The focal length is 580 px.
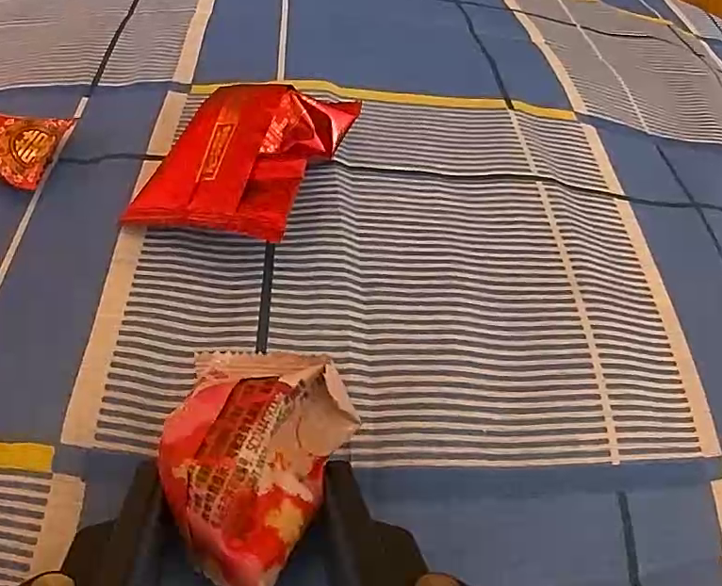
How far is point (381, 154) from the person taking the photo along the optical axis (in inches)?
7.93

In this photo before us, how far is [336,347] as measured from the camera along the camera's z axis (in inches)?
5.83

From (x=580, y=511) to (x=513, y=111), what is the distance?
0.164m

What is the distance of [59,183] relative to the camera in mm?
172

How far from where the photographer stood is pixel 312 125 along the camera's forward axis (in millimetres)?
187

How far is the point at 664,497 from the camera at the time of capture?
0.440ft

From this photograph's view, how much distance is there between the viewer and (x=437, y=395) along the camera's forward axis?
14.3cm

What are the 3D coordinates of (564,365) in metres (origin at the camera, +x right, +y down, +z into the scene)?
(0.058, 0.019, 0.156)

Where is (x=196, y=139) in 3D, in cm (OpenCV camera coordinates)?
(-4.9, -4.8, 16.9)

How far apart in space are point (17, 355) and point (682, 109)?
32.2 cm

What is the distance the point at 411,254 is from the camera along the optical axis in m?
0.173

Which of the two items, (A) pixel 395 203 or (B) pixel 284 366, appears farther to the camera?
(A) pixel 395 203

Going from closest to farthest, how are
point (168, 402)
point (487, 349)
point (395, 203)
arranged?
point (168, 402)
point (487, 349)
point (395, 203)

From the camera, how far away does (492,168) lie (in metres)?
0.206

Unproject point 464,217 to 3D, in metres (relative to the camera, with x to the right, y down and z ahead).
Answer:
(0.034, -0.025, 0.188)

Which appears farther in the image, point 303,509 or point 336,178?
point 336,178

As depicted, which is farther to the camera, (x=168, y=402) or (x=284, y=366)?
(x=168, y=402)

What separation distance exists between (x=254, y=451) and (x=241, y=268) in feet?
0.241

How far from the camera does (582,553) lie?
0.122 meters

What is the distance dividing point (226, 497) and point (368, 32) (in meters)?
0.231

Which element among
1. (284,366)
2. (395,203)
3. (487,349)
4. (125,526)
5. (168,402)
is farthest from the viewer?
(395,203)

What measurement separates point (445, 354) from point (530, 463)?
0.036m

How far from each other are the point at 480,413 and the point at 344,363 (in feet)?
0.121
